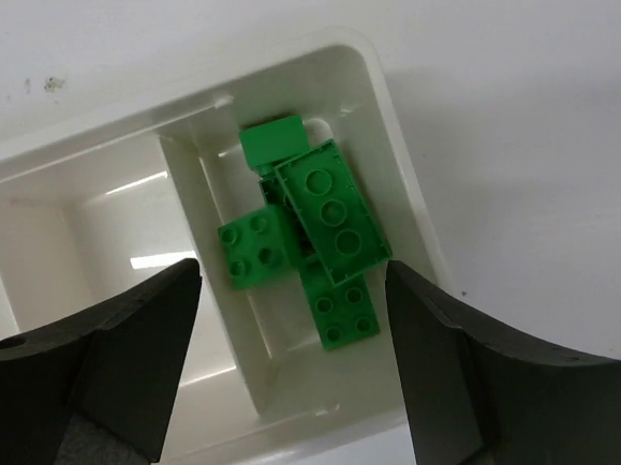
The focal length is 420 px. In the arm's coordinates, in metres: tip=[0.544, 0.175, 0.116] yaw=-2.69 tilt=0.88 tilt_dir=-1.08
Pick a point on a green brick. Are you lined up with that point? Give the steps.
Green brick: pixel (335, 215)
Spot straight below the gripper: (301, 256)
Error right in the image: about 0.016 m
Error up in the image: about 0.020 m
Image right, in the arm's axes = (cos(yaw), sin(yaw)) = (cos(-2.69), sin(-2.69)) = (-0.900, -0.436)
Image up, in the arm's axes = (-sin(yaw), cos(yaw)) = (0.436, -0.900)
Move = error right * image right + error up * image up = 0.016 * (-0.900, -0.436) + 0.020 * (0.436, -0.900) = (-0.006, -0.025) m
New position = tip + move = (0.544, 0.175) + (-0.006, -0.025) = (0.538, 0.150) m
Distance to move = sqrt((-0.006)^2 + (-0.025)^2) = 0.026 m
Lined up (within 0.02 m)? 0.026 >= 0.02, so no
